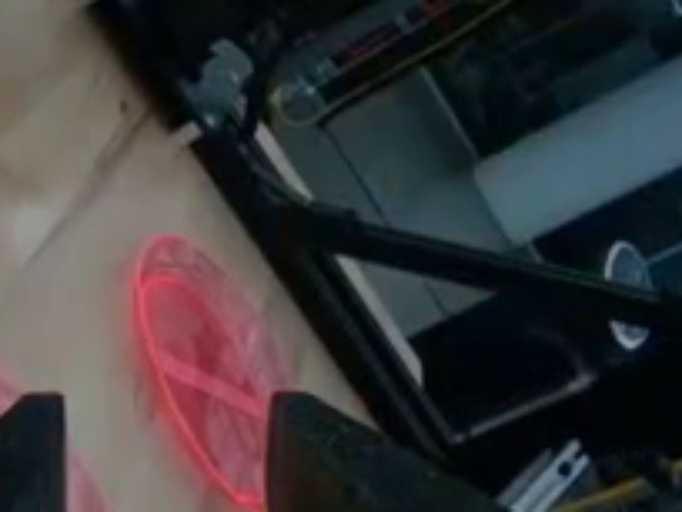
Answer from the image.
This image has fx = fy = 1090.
3D dist the spot at x=185, y=68 to the spot at x=636, y=132 - 4160 mm
more distant of the spot at x=369, y=85 / the spot at x=255, y=376 - the spot at x=369, y=85
nearest to cam (the spot at x=382, y=476|the spot at x=289, y=45) - the spot at x=382, y=476
the spot at x=185, y=68 camera depth - 687 mm
